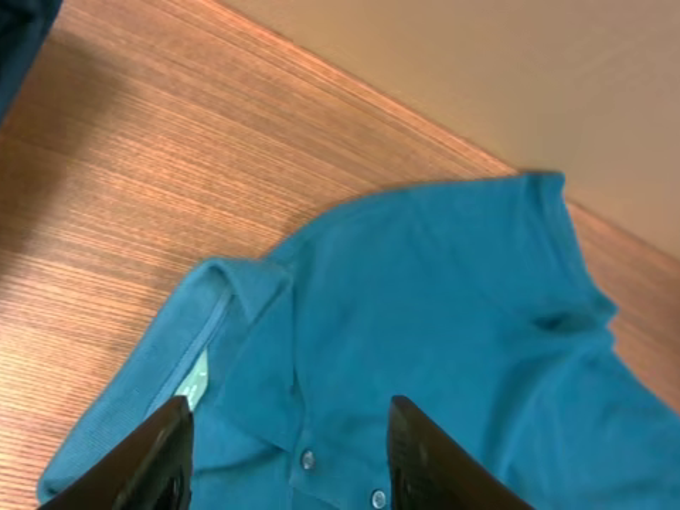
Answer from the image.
The lateral correction needed for the shirt seen at (427, 299) is to the right.
The forward offset of the shirt seen at (427, 299) from the gripper's fingertips along the gripper's axis is 0.25 metres.
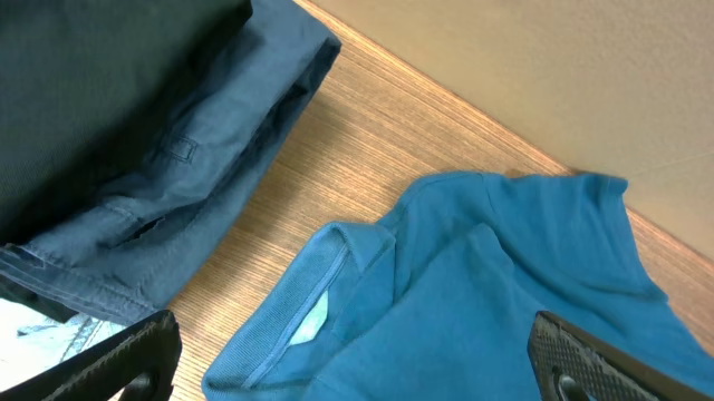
The lateral correction needed for the blue fabric seen at (113, 262) is to the left.
The forward offset of the blue fabric seen at (113, 262) from the gripper's fingertips along the gripper's axis is 0.10 metres.
